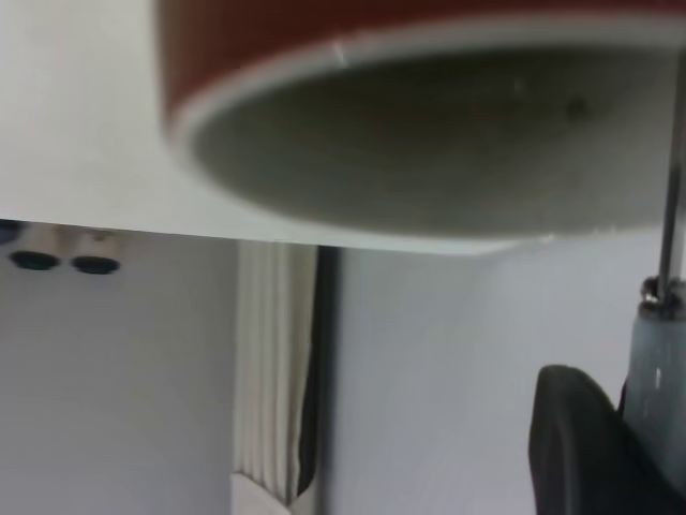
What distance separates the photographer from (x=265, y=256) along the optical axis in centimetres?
131.7

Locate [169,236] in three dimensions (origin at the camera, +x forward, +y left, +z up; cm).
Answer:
(145.3, 39.8, 6.4)

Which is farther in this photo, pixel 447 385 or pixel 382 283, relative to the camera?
pixel 382 283

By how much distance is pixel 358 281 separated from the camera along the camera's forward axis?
110.3 centimetres

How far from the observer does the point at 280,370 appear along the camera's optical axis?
4.023 feet

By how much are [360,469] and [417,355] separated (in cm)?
26.6

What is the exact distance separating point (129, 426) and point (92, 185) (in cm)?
106.3

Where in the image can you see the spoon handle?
(654, 374)

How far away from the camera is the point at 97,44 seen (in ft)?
0.80

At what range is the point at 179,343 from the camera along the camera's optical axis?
1.43 meters

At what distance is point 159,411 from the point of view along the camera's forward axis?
4.567 feet

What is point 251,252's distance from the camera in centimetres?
135.5

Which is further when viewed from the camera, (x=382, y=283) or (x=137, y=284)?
(x=137, y=284)

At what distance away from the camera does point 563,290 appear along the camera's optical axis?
586mm

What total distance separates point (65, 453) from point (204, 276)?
17.74 inches

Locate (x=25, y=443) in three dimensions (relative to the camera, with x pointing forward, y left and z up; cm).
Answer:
(131.9, 64.6, -35.5)

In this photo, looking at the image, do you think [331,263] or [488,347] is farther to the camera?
[331,263]

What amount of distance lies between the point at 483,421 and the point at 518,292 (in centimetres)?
14.6
